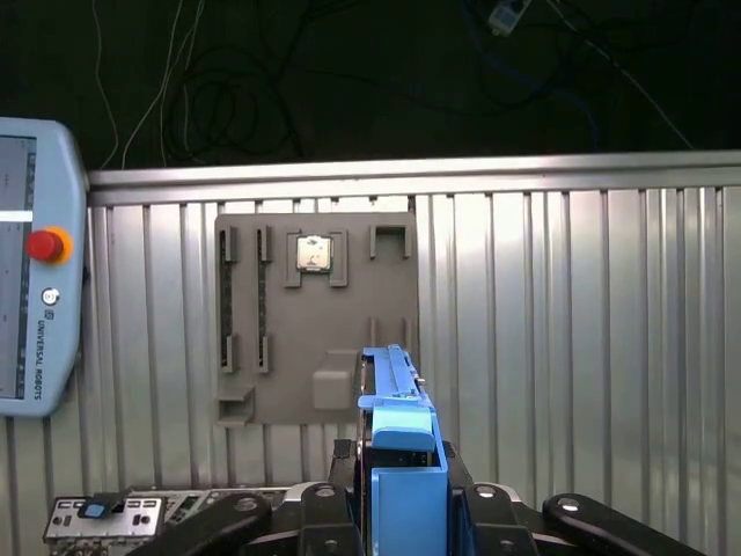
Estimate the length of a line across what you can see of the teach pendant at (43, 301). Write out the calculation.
Physical size ~ 29.3 cm
Edge pixels: (43, 121), (43, 416)
Apparent size = 416 - 121 = 295 px
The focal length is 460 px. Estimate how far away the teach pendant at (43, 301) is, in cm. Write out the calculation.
Distance = focal length * physical size / apparent size = 460 * 29.3 / 295 = 45.7 cm
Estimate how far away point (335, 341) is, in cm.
47.3
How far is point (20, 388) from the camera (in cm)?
45.5
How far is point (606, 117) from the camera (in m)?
1.303
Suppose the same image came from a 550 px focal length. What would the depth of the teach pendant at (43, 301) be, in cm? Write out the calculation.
Distance = focal length * physical size / apparent size = 550 * 29.3 / 295 = 54.6 cm
